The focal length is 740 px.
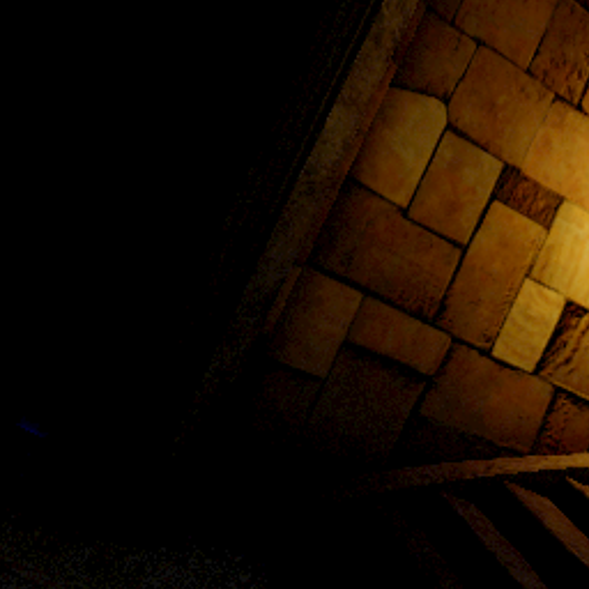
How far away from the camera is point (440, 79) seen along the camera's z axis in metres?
4.77

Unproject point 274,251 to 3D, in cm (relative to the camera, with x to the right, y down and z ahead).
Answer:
(-8, -25, 428)

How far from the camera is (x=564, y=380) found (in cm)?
535

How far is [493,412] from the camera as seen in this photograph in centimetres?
535

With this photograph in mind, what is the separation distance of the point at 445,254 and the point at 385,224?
20.8 inches

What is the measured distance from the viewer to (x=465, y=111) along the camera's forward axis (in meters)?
4.90

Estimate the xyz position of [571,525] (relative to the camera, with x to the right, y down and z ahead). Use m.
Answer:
(1.76, 1.45, 4.44)

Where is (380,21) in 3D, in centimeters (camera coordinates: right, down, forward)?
(52, -157, 416)

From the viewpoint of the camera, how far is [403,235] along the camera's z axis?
495cm

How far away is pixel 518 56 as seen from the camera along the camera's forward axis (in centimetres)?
494

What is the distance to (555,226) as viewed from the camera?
5.23 metres

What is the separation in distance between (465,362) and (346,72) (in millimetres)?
2304

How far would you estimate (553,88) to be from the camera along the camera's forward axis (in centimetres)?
506

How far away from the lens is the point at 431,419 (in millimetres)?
5275
